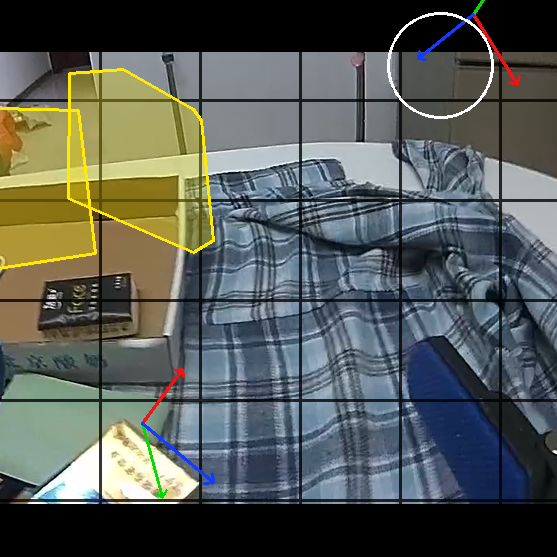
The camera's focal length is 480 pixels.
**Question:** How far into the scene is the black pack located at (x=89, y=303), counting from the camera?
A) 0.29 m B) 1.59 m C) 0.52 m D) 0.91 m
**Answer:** A)

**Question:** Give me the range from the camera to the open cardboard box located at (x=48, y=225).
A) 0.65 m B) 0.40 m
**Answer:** B)

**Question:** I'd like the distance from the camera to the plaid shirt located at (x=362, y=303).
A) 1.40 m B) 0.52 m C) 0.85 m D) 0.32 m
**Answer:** D)

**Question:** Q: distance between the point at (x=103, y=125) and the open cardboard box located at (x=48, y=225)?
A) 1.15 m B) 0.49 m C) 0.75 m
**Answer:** A)

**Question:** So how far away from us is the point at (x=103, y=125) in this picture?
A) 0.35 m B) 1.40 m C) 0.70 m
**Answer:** B)

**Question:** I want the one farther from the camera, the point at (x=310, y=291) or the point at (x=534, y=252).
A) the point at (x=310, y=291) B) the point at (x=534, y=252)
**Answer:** A)

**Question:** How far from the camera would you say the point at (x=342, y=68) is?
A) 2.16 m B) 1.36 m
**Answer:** B)

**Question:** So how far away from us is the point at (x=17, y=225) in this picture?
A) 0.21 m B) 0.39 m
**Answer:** B)

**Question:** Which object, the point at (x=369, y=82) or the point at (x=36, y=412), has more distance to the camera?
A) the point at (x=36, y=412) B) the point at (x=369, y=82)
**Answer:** B)

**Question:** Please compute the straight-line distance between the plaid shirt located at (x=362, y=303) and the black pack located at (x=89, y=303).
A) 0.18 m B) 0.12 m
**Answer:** A)

